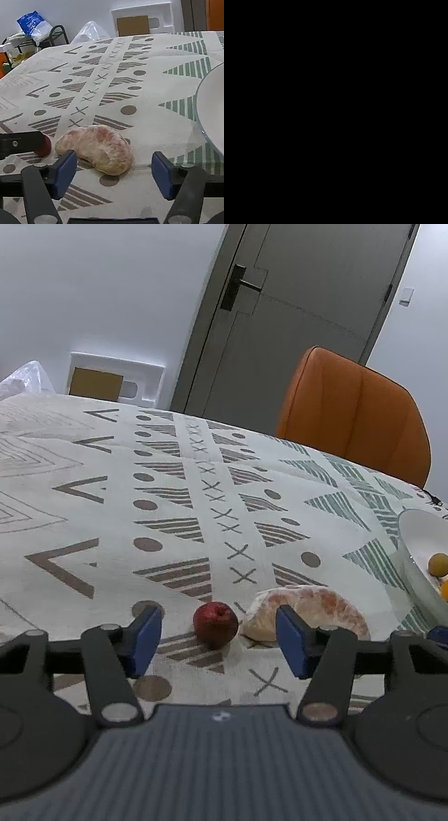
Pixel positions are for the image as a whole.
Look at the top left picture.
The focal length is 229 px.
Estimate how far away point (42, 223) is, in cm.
5.5
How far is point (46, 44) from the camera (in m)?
1.935
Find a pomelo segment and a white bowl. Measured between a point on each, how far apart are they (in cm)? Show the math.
Pomelo segment: at (96, 148), depth ≈ 22.3 cm
White bowl: at (223, 94), depth ≈ 22.8 cm
Gap across the image ≈ 14.6 cm
Depth gap = 22.8 − 22.3 = 0.5 cm
Total distance = √(gap across the image² + depth gap²) = √(14.6² + 0.5²) = 14.6 cm
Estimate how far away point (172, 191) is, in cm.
8.8
